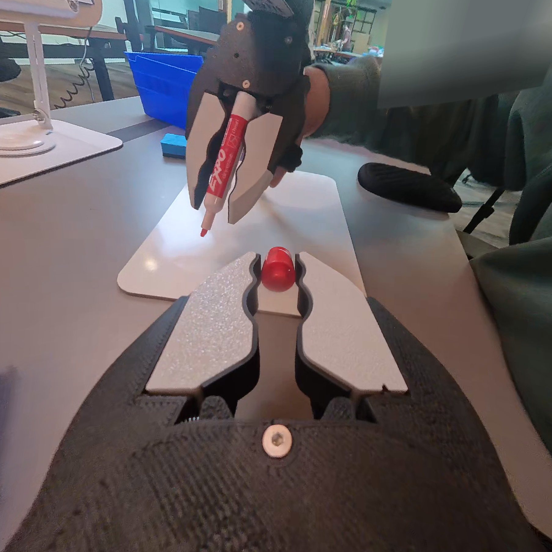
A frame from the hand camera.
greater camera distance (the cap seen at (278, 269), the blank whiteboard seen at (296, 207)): the blank whiteboard
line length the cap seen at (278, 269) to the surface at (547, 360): 8.9 inches
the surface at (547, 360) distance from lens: 7.4 inches
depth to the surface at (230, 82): 7.5 inches
